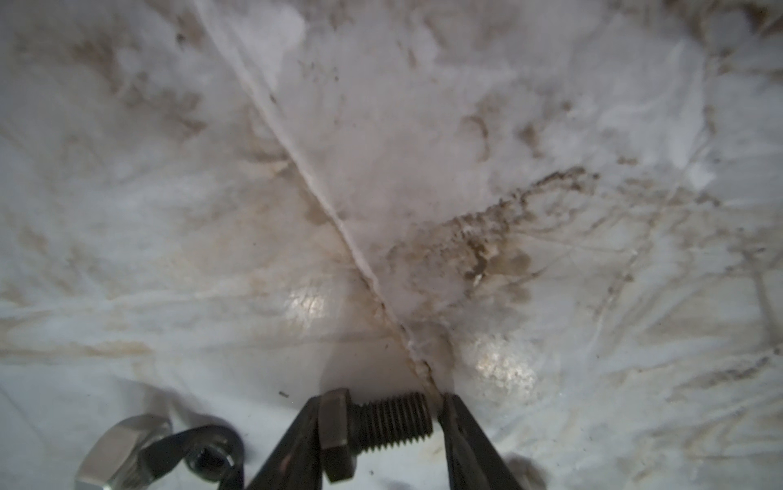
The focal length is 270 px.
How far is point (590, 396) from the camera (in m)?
0.092
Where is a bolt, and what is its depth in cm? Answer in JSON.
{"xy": [355, 427], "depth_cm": 8.7}
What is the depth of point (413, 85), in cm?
7.1
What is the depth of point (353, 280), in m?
0.086
